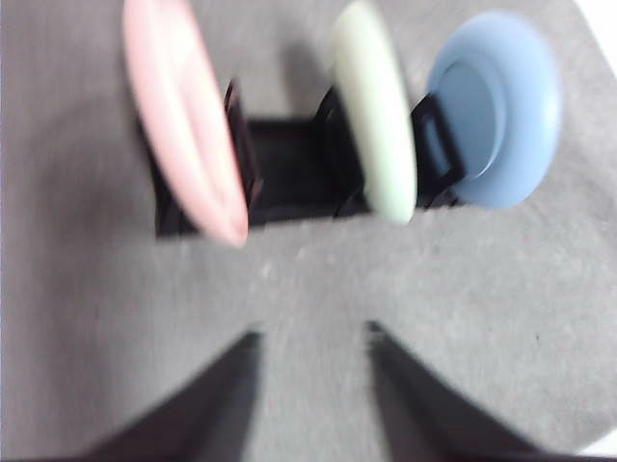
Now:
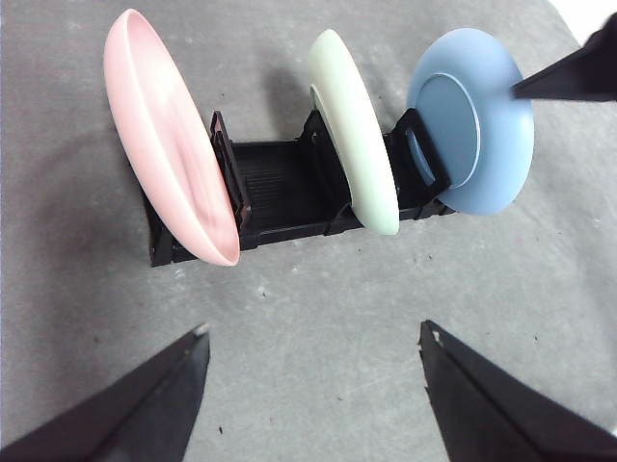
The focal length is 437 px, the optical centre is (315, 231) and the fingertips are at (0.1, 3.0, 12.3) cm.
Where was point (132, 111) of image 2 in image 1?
[151, 68]
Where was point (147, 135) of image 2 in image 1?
[164, 95]
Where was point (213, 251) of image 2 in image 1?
[224, 225]
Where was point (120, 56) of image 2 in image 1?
[141, 7]
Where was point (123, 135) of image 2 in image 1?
[139, 93]
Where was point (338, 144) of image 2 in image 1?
[358, 123]
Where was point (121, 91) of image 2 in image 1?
[140, 48]
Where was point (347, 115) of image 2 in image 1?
[371, 91]
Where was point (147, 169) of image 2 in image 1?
[163, 132]
